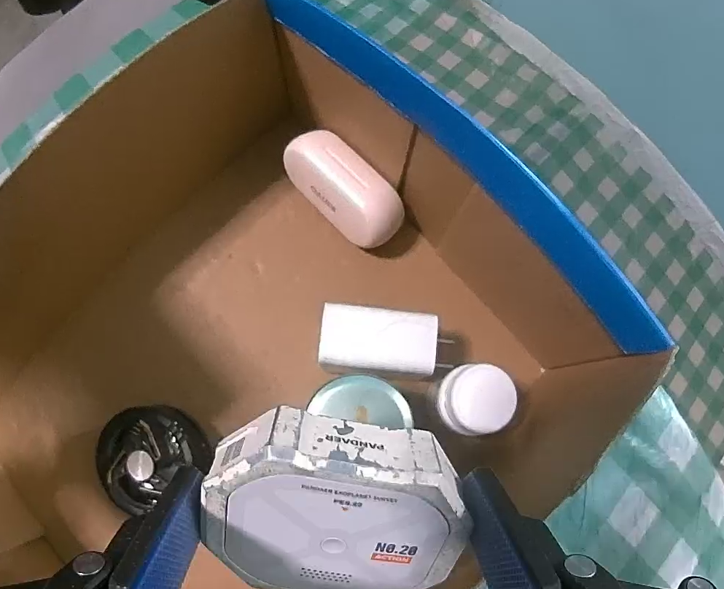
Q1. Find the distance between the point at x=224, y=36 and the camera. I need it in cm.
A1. Maybe 17.5 cm.

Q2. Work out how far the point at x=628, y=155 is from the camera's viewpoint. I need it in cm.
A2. Around 64.3 cm.

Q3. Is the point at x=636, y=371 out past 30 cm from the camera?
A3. no

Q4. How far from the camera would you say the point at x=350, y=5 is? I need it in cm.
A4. Close to 72.5 cm.

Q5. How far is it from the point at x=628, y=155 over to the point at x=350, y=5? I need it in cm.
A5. Around 55.7 cm.

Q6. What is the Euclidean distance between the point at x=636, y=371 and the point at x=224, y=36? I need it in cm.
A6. Estimated: 21.8 cm.

